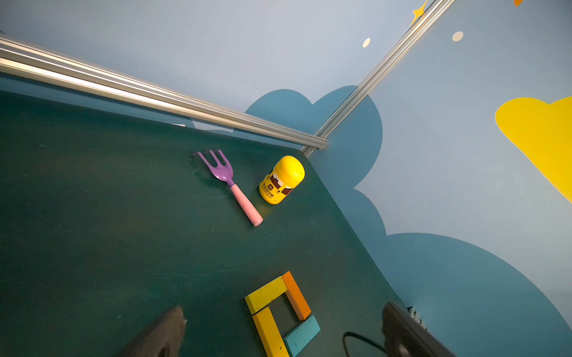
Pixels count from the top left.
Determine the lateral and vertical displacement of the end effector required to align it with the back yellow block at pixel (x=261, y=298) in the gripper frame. 0.037m left, 0.220m down
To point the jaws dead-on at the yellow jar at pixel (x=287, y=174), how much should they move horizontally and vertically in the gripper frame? 0.009m right, 0.086m down
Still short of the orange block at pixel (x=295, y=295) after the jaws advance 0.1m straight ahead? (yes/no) Yes
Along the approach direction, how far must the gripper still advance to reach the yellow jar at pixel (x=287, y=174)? ~0.357m
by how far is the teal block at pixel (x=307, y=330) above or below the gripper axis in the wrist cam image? 0.291m down
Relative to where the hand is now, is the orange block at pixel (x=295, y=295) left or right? Right
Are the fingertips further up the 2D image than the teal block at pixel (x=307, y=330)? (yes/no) Yes
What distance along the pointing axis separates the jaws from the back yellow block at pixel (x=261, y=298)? ~0.165m
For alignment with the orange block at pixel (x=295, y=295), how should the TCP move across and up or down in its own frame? 0.024m right, 0.259m down
